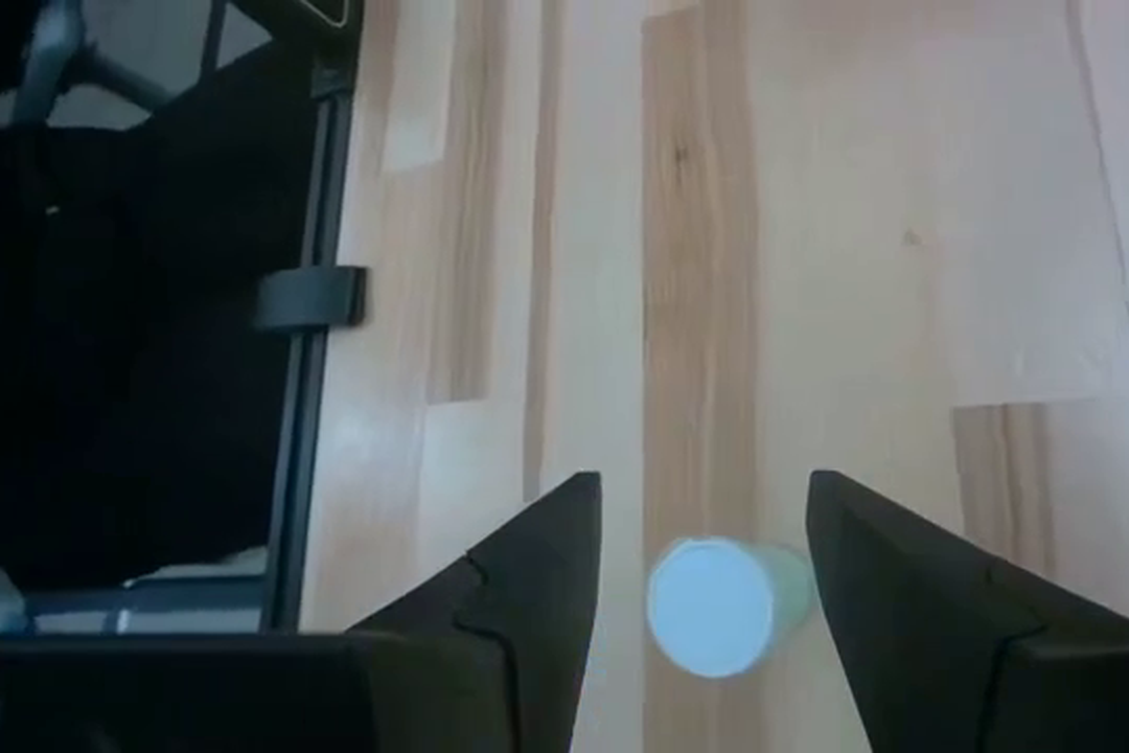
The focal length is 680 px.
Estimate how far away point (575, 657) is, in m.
0.085
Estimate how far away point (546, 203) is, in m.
0.262
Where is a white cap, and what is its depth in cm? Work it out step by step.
Position in the image: (716, 607)
Endpoints: (720, 677), (740, 541)
Size in the image = √((740 − 720)² + (677 − 541)²) = 137 px
Actual size ≈ 3.0 cm
Depth = focal length × actual size ÷ size in the image = 680 × 3.0 ÷ 137 = 14.9 cm
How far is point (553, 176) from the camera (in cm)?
26.4
